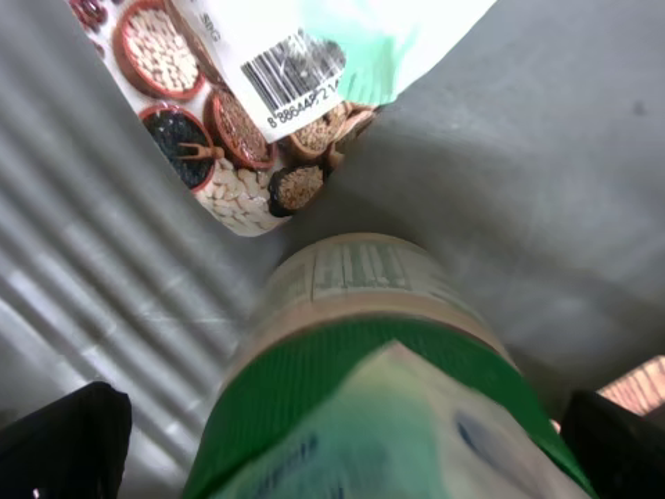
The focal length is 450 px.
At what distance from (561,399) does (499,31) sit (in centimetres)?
11.6

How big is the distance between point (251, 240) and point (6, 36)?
0.282 ft

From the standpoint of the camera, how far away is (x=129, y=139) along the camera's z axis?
13.1 cm

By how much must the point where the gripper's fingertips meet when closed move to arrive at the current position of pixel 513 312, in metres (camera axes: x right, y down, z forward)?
(0.056, -0.014, 0.044)

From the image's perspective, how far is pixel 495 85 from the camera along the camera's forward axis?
0.397 ft

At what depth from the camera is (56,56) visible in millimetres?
124

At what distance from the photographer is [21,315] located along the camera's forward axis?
5.70 inches

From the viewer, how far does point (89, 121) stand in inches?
5.08

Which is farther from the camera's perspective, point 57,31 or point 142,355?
point 142,355

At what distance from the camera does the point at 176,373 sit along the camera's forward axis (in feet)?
0.495

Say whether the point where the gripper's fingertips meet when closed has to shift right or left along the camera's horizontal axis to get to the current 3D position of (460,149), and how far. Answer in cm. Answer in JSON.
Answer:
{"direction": "right", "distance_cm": 3.6}

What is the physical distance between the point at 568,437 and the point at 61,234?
147 mm

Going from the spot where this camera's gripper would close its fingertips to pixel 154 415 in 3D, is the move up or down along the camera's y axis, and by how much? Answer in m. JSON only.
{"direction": "down", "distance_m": 0.023}

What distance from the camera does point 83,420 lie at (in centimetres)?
8.4

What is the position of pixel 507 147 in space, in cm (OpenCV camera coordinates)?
(4.9, -2.9, 12.6)

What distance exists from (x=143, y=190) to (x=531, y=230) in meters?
0.116

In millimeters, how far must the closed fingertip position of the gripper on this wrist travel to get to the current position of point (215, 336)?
65

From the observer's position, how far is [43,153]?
13.2 centimetres

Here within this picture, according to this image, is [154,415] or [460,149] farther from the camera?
[154,415]

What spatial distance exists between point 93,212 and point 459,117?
0.365ft

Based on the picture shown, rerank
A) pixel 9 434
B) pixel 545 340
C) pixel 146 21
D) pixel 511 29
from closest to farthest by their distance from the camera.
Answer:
pixel 9 434 → pixel 146 21 → pixel 511 29 → pixel 545 340

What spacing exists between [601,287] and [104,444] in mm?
139

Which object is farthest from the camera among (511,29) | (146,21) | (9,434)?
(511,29)

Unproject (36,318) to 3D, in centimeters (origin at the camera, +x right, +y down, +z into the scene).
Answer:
(-9.5, 2.2, 14.5)

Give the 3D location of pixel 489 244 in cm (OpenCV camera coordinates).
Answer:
(4.7, -0.1, 13.4)

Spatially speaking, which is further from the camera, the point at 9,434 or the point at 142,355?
the point at 142,355

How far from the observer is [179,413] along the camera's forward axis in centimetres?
15.5
